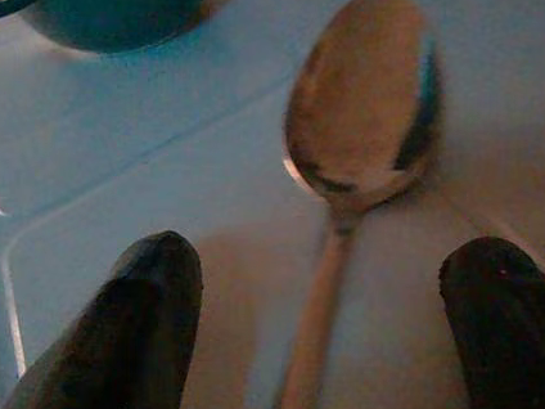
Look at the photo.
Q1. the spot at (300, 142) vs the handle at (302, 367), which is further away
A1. The spot at (300, 142)

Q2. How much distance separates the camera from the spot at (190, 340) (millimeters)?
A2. Approx. 88 millimeters

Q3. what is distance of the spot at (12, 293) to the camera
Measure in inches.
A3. Approx. 4.7 inches

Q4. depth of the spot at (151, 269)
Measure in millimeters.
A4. Approx. 80 millimeters

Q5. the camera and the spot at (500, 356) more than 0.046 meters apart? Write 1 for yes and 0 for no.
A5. 1

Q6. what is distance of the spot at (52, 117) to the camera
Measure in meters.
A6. Approx. 0.167 meters

